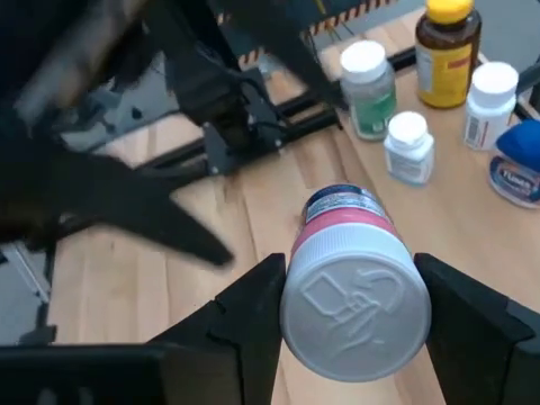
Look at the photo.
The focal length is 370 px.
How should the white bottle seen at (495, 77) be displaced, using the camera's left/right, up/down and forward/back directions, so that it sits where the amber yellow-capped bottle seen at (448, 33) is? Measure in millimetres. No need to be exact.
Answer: 38 mm to the left, 58 mm up and 29 mm forward.
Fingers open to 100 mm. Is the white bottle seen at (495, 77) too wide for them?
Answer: No.
